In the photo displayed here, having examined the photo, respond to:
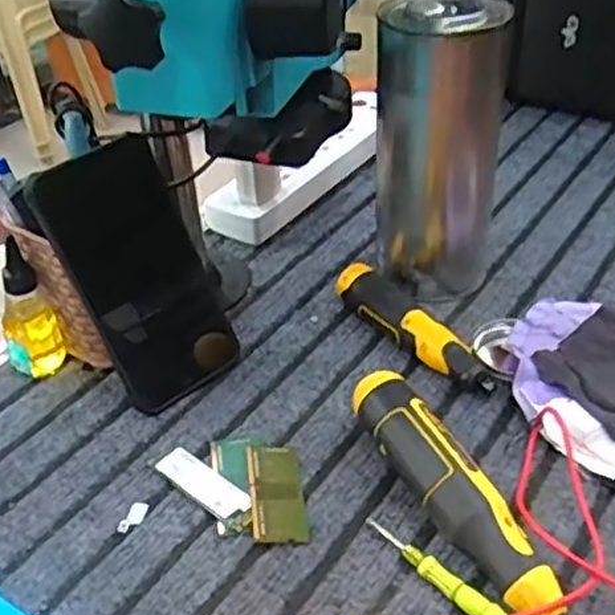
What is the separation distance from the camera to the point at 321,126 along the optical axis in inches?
20.32

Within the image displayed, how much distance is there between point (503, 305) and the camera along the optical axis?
58.2 cm

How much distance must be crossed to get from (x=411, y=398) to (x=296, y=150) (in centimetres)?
17.7

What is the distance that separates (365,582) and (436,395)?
5.74 inches

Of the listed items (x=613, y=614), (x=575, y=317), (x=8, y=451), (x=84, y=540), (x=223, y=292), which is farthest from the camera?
(x=223, y=292)

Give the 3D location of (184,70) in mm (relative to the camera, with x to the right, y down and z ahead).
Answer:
(-58, -112, 371)

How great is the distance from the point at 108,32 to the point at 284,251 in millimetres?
333

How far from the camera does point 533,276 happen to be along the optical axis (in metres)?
0.60

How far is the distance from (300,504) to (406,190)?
0.774 feet

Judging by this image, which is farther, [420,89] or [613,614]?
[420,89]

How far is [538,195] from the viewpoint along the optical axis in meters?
0.70

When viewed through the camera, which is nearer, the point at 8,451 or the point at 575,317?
the point at 8,451

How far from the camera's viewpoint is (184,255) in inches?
20.39

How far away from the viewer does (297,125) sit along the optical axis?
1.665ft

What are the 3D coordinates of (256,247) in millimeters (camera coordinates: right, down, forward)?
(-43, -51, 657)

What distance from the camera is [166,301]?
0.53 metres

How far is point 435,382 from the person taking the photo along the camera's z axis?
20.21 inches

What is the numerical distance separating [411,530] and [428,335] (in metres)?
0.14

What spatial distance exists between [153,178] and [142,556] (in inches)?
9.03

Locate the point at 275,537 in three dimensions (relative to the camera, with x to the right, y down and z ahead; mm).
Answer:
(-17, 123, 418)

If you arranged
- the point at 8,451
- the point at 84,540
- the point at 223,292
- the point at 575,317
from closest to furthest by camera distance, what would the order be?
the point at 84,540, the point at 8,451, the point at 575,317, the point at 223,292

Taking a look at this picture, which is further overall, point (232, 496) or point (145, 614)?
point (232, 496)

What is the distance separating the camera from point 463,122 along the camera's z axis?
1.737 ft
